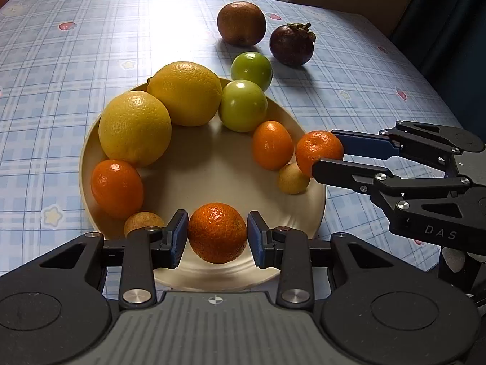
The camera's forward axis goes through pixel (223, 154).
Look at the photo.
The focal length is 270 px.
Suppose the camera sits at the origin with axes x right, y down, z forward. Where, in centimetres, is the mangosteen?
(9.6, -13.7, 31.3)
xyz of the mandarin relative to the camera, in centimetres, axes x right, y down, z forward.
(0.1, 4.3, 13.9)
Give the position of the kumquat in the camera frame (x right, y down, z forward), in centimetres.
(4.6, -0.6, 21.6)
